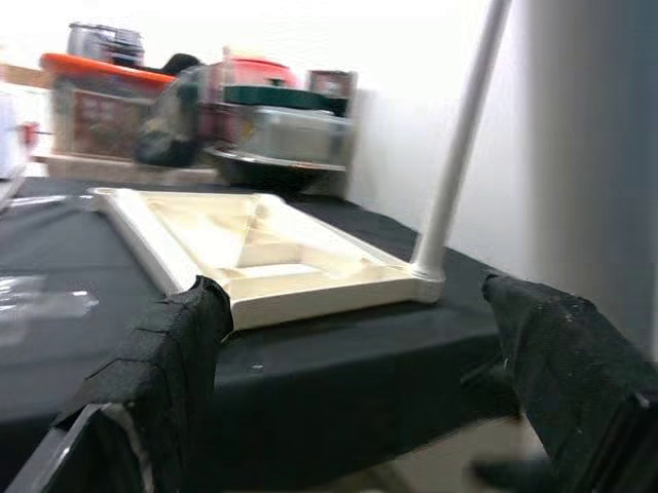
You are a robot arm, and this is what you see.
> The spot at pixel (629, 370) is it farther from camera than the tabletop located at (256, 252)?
No.
